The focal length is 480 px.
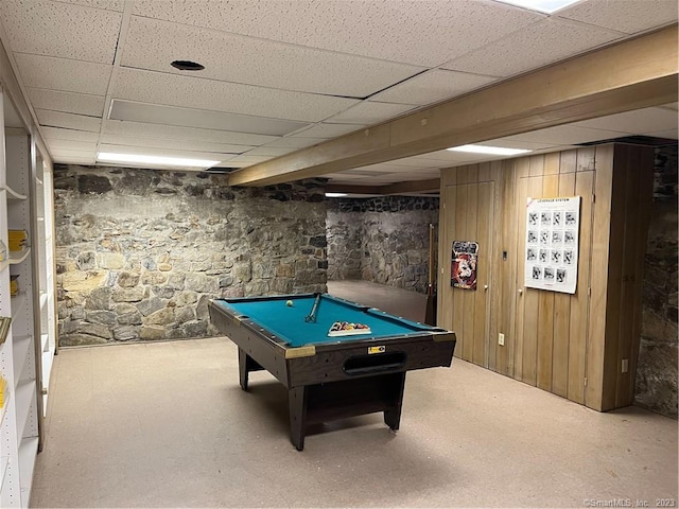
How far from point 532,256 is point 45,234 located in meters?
4.55

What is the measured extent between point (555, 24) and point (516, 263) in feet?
10.3

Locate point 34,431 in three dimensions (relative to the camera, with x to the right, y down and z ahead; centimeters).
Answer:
(-185, 107, 294)

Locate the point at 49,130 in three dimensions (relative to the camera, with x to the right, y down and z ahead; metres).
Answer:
(-1.95, -0.83, 3.25)

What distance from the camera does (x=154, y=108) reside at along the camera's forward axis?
2588mm

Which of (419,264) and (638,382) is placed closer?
(638,382)

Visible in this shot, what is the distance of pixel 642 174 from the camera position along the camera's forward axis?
11.9 ft

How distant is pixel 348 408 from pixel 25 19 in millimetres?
2638

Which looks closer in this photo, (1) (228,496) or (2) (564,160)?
(1) (228,496)

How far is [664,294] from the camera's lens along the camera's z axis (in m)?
3.62

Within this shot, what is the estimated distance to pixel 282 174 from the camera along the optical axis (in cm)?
438

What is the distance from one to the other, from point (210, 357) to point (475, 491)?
130 inches

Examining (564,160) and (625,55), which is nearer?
(625,55)

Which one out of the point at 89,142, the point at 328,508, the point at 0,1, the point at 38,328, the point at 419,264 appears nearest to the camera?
the point at 0,1

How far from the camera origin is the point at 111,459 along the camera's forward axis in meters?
2.88

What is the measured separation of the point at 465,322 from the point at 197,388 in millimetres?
2705

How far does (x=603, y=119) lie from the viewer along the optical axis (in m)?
2.75

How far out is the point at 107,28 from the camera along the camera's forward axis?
1543mm

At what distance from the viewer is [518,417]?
141 inches

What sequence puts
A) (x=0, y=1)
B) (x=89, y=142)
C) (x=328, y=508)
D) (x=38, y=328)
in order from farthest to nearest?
(x=89, y=142) → (x=38, y=328) → (x=328, y=508) → (x=0, y=1)

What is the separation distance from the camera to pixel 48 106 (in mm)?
2576

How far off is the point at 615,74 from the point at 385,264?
8860 mm

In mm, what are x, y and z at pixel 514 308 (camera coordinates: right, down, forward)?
(1590, 488, 4406)
